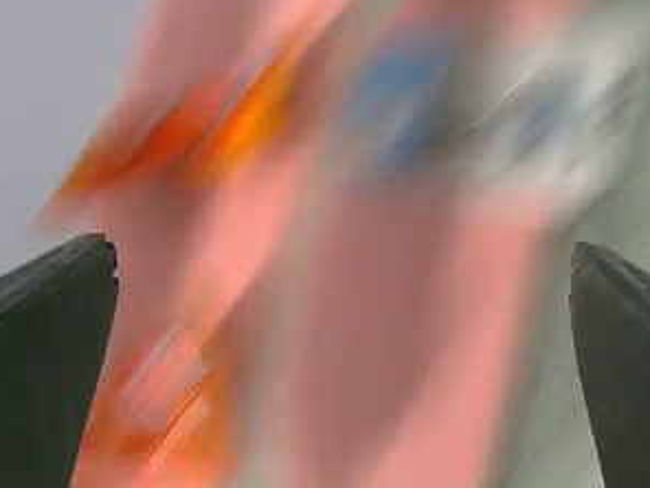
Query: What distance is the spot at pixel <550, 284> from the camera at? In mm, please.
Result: Estimated at 465 millimetres.
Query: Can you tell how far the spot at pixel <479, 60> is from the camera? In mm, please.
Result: That's 515 millimetres.
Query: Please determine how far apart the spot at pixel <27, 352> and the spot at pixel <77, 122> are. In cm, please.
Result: Roughly 60.7 centimetres in a straight line.
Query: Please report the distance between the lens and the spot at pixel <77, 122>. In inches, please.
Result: Approximately 27.3 inches.
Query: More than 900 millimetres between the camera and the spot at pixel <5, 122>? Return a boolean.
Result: false
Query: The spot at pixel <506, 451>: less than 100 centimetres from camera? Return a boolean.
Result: true
